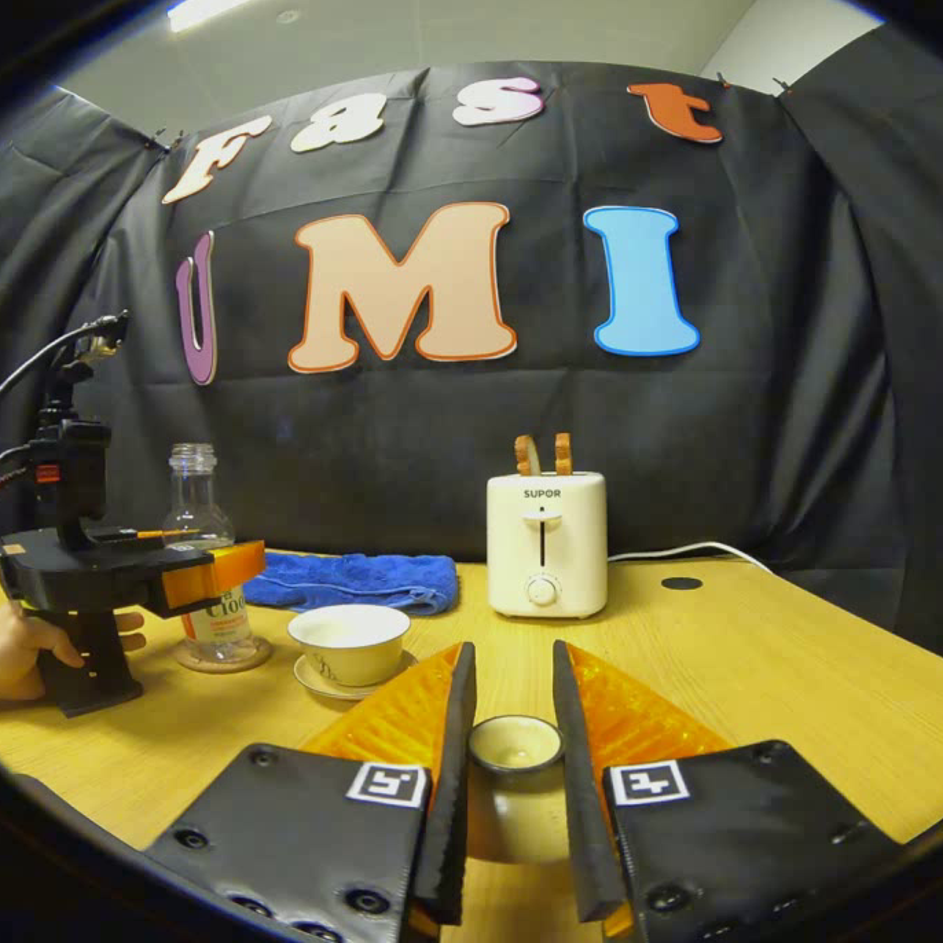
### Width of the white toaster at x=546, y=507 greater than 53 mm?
yes

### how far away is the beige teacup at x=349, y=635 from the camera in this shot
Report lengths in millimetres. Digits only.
282

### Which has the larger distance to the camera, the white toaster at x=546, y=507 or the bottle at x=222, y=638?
white toaster

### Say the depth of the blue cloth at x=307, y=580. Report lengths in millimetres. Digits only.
491

